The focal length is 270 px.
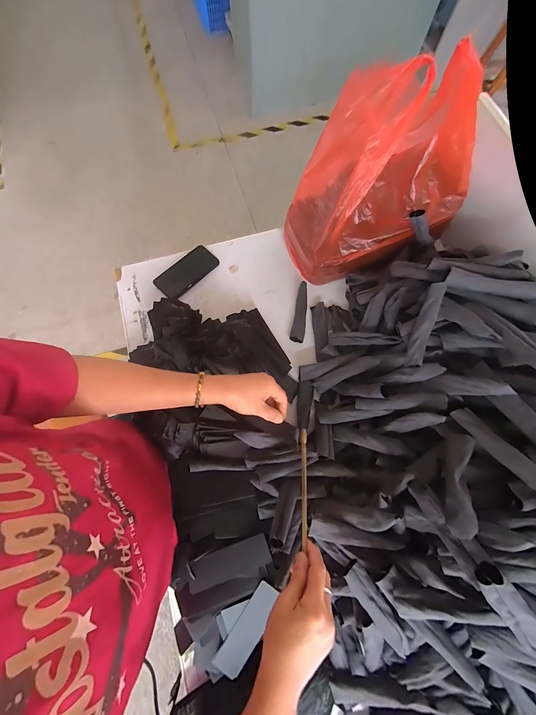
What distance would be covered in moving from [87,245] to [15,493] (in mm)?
1854

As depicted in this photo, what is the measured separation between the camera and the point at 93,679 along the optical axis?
193 millimetres

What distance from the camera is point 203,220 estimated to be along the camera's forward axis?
187.3cm

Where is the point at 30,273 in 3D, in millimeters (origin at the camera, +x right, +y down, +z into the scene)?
(-1337, -472, 1518)

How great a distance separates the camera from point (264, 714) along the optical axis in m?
0.266

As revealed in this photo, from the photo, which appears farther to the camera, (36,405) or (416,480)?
(416,480)

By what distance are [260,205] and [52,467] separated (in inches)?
81.94

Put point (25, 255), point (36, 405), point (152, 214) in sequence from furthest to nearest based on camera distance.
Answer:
point (152, 214)
point (25, 255)
point (36, 405)

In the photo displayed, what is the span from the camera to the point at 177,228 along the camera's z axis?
73.60 inches

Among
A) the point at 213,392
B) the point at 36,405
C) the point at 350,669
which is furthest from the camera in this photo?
the point at 350,669

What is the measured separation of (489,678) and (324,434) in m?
0.383

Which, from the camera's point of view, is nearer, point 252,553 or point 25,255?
point 252,553

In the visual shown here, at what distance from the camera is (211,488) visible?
0.548 metres

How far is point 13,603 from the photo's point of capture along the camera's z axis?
0.170 meters

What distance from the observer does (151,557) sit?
32.4 cm

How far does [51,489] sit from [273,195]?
83.20 inches

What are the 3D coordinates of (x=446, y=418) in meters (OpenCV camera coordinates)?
(0.298, 0.101, 0.450)

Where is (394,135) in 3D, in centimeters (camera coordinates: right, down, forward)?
(20.5, -35.7, 43.5)

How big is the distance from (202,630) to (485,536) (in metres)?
0.476

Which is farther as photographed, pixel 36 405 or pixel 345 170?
pixel 345 170

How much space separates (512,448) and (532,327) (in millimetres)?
202

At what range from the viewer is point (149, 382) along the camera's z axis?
366 mm

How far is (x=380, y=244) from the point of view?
603 mm
